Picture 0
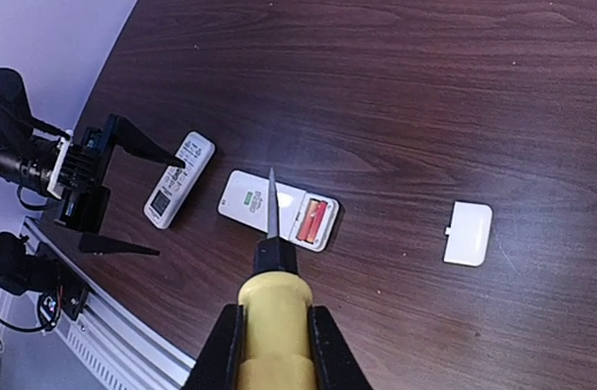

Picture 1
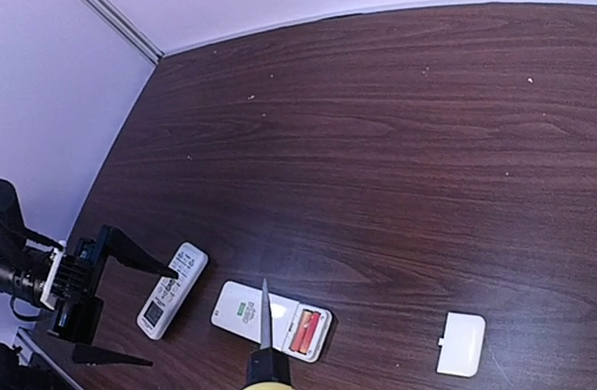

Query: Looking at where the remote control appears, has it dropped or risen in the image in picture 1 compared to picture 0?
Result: dropped
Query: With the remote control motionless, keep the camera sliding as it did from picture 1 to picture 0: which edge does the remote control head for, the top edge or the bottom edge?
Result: the top edge
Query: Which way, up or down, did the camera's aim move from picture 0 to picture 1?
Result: up
